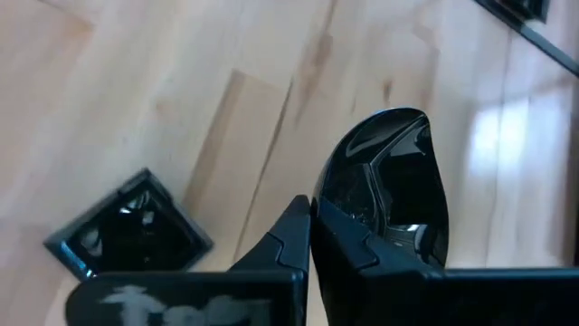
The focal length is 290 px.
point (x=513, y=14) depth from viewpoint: 0.33 meters.
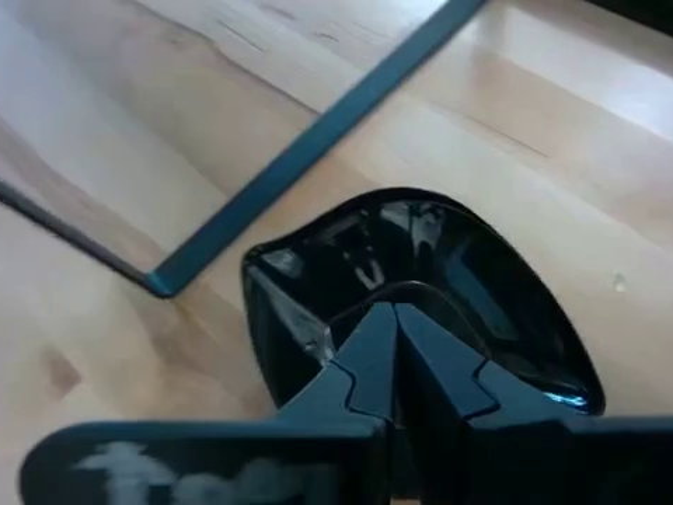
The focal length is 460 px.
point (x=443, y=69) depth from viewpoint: 0.21 meters.
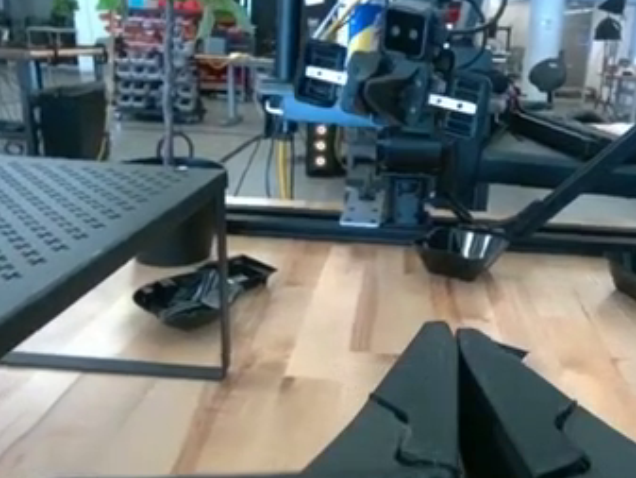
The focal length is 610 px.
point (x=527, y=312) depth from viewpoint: 0.56 meters.
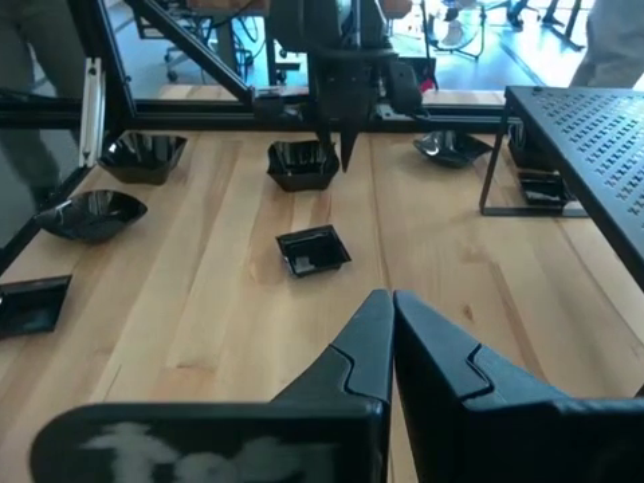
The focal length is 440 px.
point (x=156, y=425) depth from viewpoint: 0.04 meters.
